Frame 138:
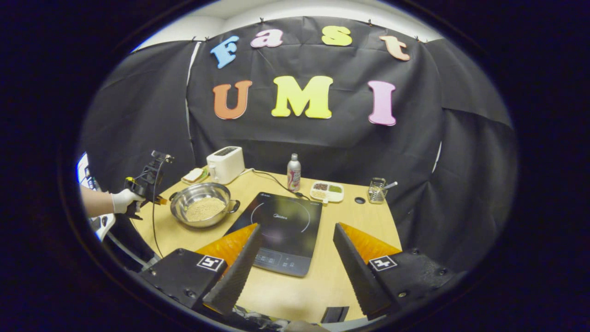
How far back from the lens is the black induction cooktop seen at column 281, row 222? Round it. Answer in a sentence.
Along the camera's viewing axis, the black induction cooktop seen at column 281, row 222 is 47 cm out.
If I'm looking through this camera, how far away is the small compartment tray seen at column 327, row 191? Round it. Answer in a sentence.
Judging by eye, the small compartment tray seen at column 327, row 191 is 70 cm from the camera.
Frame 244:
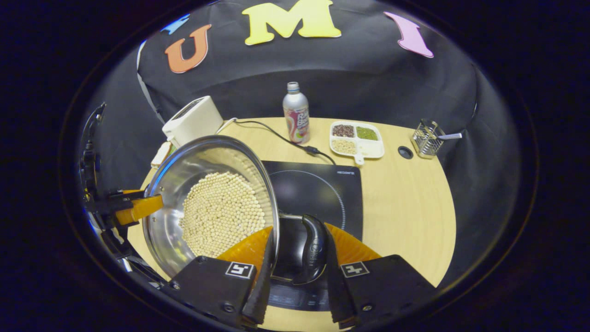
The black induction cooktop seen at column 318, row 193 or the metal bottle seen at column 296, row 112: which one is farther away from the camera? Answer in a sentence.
Of the black induction cooktop seen at column 318, row 193 and the metal bottle seen at column 296, row 112, the more distant from the viewpoint is the metal bottle.
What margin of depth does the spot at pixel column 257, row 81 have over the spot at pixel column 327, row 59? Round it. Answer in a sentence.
Along the optical axis, the spot at pixel column 257, row 81 lies beyond the spot at pixel column 327, row 59 by 13 cm.
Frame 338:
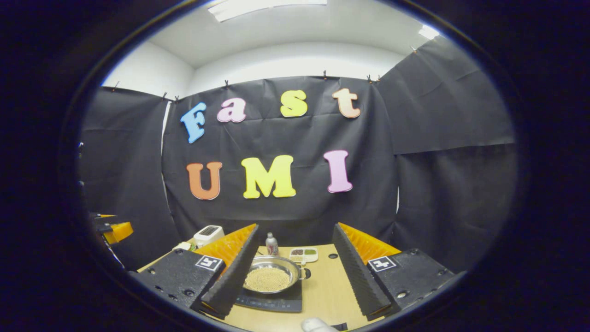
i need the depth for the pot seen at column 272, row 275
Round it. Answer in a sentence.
Looking through the camera, the pot seen at column 272, row 275 is about 49 cm away.
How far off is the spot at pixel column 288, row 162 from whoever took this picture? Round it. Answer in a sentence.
The spot at pixel column 288, row 162 appears at a camera distance of 99 cm.
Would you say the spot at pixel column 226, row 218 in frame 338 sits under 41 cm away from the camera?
No.
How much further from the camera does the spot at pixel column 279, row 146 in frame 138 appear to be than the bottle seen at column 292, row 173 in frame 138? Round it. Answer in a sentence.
Depth-wise, the spot at pixel column 279, row 146 in frame 138 exceeds the bottle seen at column 292, row 173 in frame 138 by 26 cm.
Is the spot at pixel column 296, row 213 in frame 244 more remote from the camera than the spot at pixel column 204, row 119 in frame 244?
No.
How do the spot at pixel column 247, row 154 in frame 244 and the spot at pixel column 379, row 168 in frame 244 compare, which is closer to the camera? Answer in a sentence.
From the camera's viewpoint, the closer of the spot at pixel column 247, row 154 in frame 244 and the spot at pixel column 379, row 168 in frame 244 is the spot at pixel column 247, row 154 in frame 244.
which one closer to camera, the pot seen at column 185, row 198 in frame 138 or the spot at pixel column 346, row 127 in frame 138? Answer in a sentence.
Between the spot at pixel column 346, row 127 in frame 138 and the pot seen at column 185, row 198 in frame 138, the nearer to the camera turns out to be the pot seen at column 185, row 198 in frame 138.
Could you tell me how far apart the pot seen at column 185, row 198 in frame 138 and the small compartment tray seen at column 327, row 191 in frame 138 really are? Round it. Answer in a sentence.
The vector from the pot seen at column 185, row 198 in frame 138 to the small compartment tray seen at column 327, row 191 in frame 138 has a length of 67 cm.
